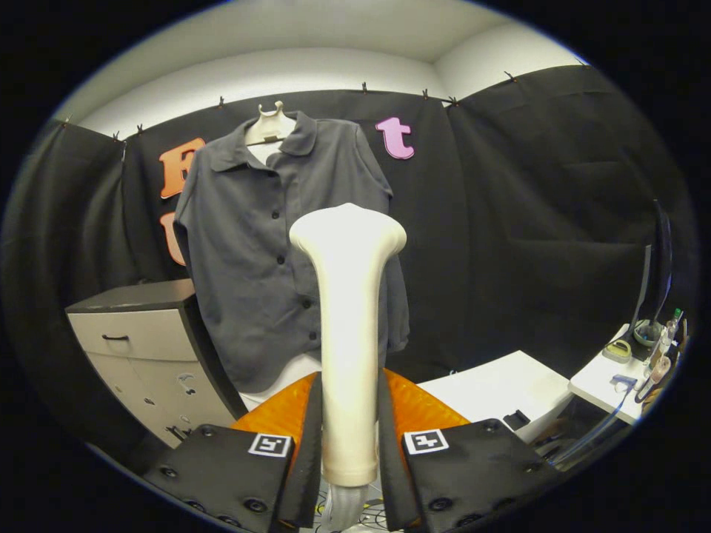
Measured from the camera, the spot at (260, 187) is 431 millimetres away.
The camera sees the spot at (395, 136) at a depth of 1033 millimetres.
The spot at (260, 187) and the spot at (221, 236) are 135 millimetres apart.
In camera coordinates, the spot at (254, 431) has a depth of 62 millimetres.
The segment joining the spot at (395, 136) and the spot at (400, 214) has a length of 466 millimetres.
Seen from the camera, the spot at (165, 299) lies at a depth of 426 millimetres.
Of the spot at (418, 149) and the spot at (221, 236), the one farther from the camera is the spot at (418, 149).
The distance between the camera and the spot at (400, 214) comes out to 1108 millimetres.
